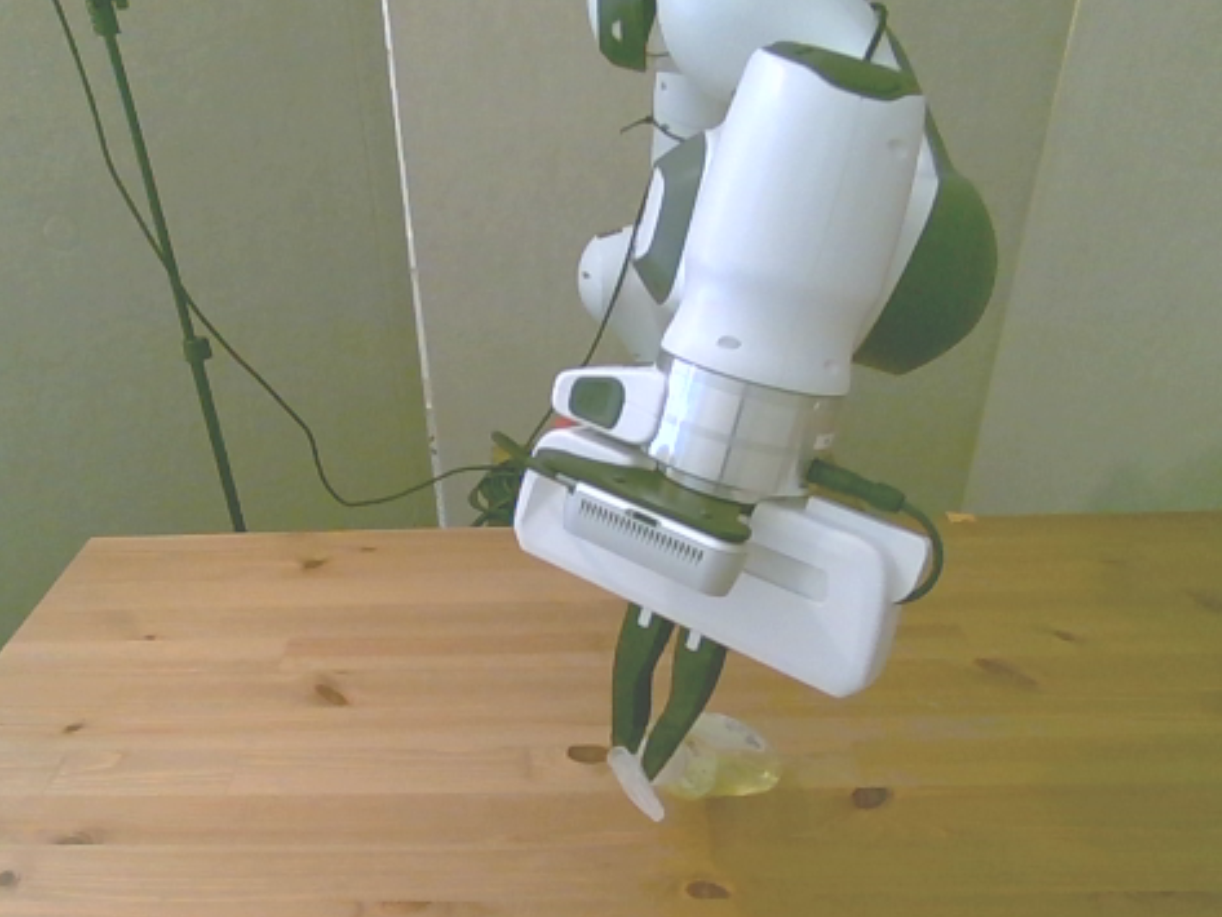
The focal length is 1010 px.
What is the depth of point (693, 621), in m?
0.488
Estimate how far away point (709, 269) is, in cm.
42.3
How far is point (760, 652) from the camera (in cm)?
47.1
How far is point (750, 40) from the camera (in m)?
0.601
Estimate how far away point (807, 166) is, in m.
0.391
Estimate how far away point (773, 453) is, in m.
0.434
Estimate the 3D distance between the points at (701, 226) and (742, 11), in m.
0.256
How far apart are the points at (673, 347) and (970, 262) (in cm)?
16.1
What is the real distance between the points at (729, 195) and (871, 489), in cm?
13.7
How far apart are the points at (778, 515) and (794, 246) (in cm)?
11.4
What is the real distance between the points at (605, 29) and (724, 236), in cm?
46.4
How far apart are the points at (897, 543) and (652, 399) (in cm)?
12.4
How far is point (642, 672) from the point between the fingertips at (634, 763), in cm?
5.8
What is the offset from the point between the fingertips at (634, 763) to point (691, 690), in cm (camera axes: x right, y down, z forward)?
2.5, -4.3, -4.0
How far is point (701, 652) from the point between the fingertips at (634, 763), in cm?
8.6
